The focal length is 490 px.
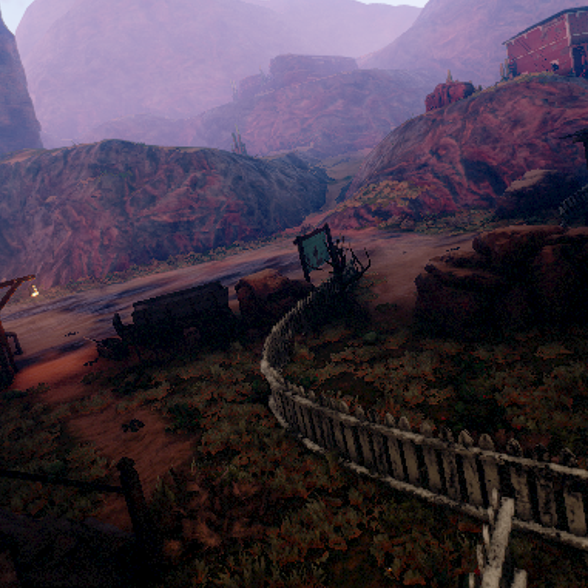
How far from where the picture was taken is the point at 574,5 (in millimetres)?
72828

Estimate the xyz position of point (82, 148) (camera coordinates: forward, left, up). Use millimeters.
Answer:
(52156, 23017, 15893)

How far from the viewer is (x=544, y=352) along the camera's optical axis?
372 inches

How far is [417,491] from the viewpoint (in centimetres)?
619

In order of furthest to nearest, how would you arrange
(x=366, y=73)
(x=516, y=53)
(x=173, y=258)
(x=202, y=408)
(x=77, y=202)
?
(x=366, y=73), (x=516, y=53), (x=77, y=202), (x=173, y=258), (x=202, y=408)

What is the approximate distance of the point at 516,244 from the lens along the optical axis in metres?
10.8

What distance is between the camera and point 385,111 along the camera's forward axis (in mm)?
71108

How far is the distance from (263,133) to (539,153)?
4972 cm

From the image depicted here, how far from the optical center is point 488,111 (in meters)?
35.9

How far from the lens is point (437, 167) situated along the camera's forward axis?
35.7 m

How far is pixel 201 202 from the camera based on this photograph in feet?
143

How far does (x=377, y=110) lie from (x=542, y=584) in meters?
73.7

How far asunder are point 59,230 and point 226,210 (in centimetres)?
1536

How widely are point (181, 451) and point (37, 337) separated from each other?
1607 centimetres

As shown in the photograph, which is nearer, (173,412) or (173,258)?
(173,412)

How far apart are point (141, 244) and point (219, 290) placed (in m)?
29.9

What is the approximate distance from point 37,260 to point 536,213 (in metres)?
40.2

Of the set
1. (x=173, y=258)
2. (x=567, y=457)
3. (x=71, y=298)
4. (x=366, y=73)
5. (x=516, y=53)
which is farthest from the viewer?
(x=366, y=73)

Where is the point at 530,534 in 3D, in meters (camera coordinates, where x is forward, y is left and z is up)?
(5.39, -2.44, -2.47)

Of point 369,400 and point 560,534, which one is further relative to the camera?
point 369,400

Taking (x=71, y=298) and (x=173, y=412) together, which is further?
(x=71, y=298)

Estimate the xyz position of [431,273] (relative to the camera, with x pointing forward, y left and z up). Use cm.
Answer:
(1172, -324, 51)

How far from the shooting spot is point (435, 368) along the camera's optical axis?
9.82 meters
